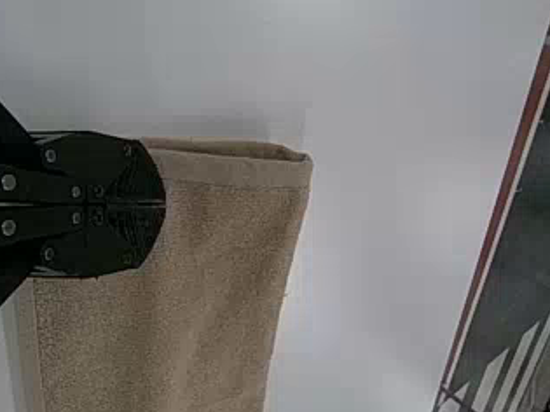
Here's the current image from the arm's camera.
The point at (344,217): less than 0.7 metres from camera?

yes

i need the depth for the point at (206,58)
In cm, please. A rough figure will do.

Looks like 23 centimetres.

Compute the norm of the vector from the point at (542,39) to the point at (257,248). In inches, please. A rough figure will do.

roughly 17 inches

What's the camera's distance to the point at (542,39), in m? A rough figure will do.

Roughly 0.43 metres.

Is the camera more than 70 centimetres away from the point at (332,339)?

no

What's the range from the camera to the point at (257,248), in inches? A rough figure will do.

Roughly 11 inches.

